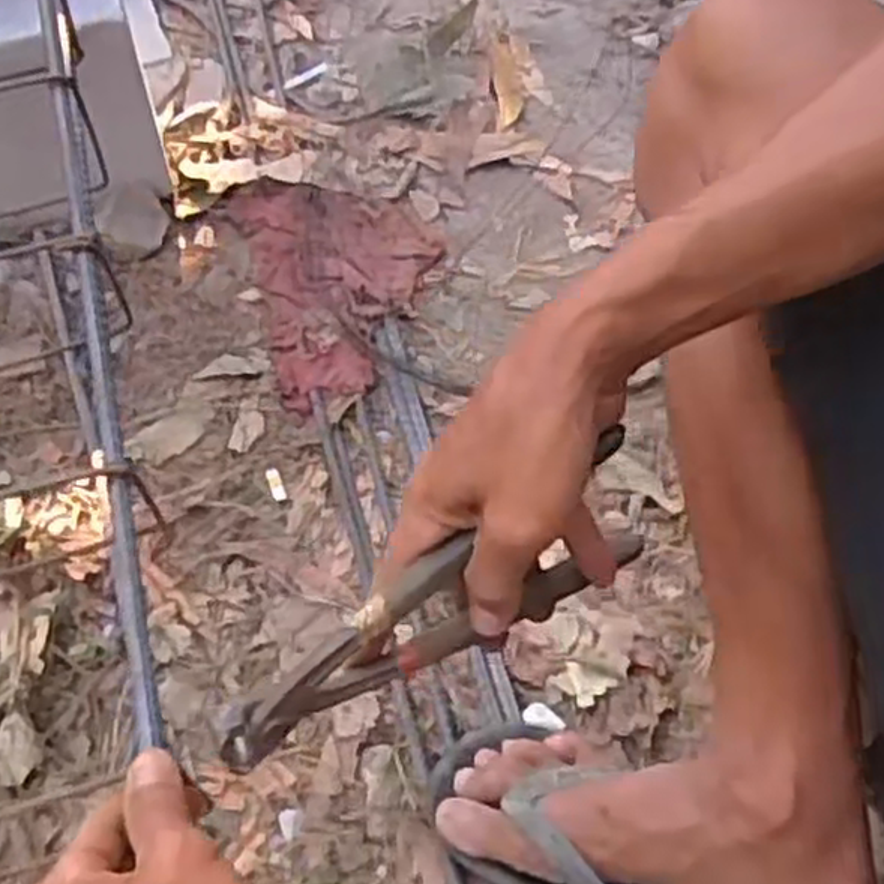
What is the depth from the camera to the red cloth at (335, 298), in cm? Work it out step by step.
Opposite edges: (306, 185), (307, 414)
Physical size parallel to the image plane ~ 20.4 cm
Size in pixels = sqrt((307 - 306)**2 + (414 - 185)**2) = 229 px
Focal length ~ 1030 px
Depth = focal length * physical size / size in pixels = 1030 * 20.4 / 229 = 91.8 cm
